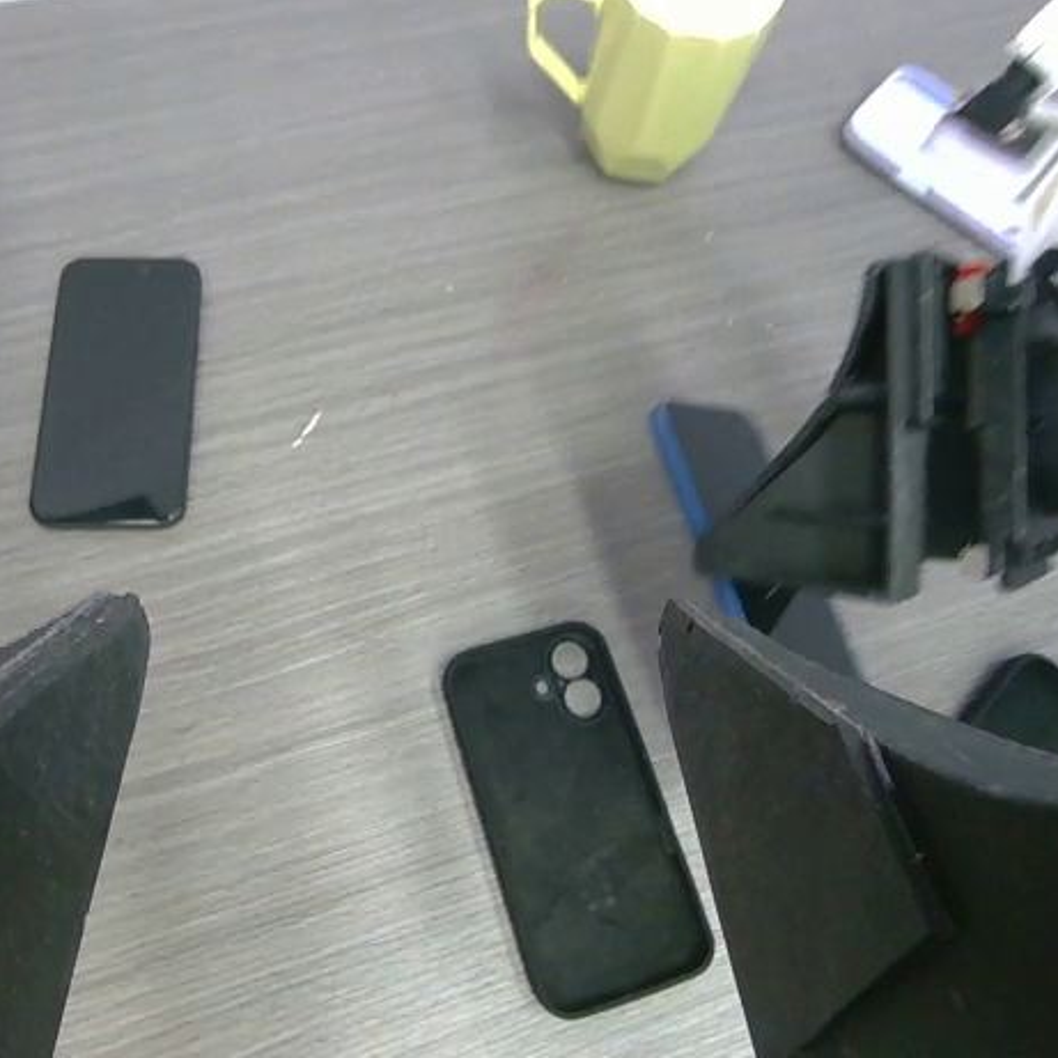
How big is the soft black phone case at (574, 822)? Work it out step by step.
Actual span: about 15.1 cm
Edges: (513, 638), (632, 997)
Span in pixels = sqrt((632 - 513)^2 + (997 - 638)^2) = 378 px
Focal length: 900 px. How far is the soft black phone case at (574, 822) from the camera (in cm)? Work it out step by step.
Depth = focal length * actual span / span in pixels = 900 * 15.1 / 378 = 36.0 cm
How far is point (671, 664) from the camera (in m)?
0.146
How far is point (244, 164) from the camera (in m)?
0.502
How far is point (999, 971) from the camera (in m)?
0.067
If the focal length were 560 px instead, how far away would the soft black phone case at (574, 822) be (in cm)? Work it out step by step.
Depth = focal length * actual span / span in pixels = 560 * 15.1 / 378 = 22.4 cm
